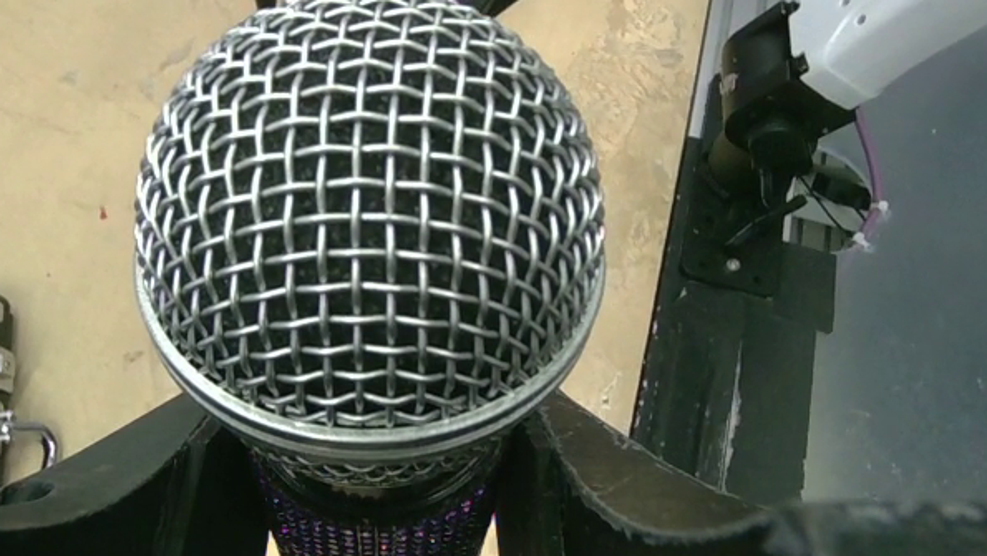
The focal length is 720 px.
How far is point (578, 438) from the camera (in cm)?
8.9
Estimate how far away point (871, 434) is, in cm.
47.5
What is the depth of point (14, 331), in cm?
51.2
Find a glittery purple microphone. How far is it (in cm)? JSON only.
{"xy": [370, 196], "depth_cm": 6.9}
